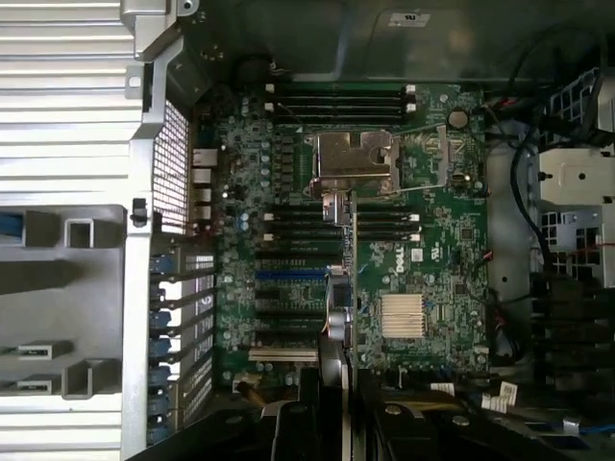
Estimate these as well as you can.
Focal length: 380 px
(1) How far do you reckon the green board @ (x=425, y=241) is from the spot at (x=198, y=447)?
A. 13.9 inches B. 8.9 inches
Solution: A. 13.9 inches
(2) How far back from the lens is the spot at (x=63, y=160)?
A. 17.0 inches B. 33.3 inches
Solution: A. 17.0 inches
(3) depth from camera for the green board @ (x=425, y=241)
A. 8.1 inches B. 30.2 inches C. 58.3 inches D. 15.7 inches
Solution: D. 15.7 inches
(4) I'm trying to tell which is farther from the camera, the spot at (x=555, y=316) or the spot at (x=20, y=37).
A. the spot at (x=555, y=316) B. the spot at (x=20, y=37)
Solution: B. the spot at (x=20, y=37)
(5) From the spot at (x=38, y=366), how far is the green motherboard @ (x=453, y=259)?
A. 8.7 inches B. 18.1 inches
Solution: B. 18.1 inches
(6) Report the depth value at the green motherboard @ (x=453, y=259).
A. 7.1 inches B. 3.3 inches C. 15.6 inches
Solution: C. 15.6 inches
